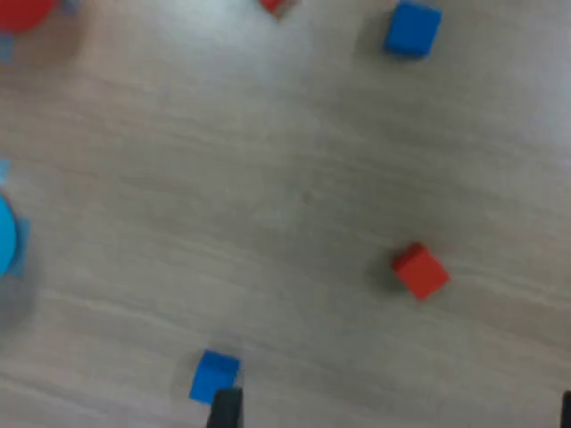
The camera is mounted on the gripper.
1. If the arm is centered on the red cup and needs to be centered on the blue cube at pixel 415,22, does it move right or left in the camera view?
right
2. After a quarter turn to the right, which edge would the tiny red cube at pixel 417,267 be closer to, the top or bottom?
bottom
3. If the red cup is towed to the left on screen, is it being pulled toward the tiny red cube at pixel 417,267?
no
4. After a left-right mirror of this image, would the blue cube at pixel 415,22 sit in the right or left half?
left
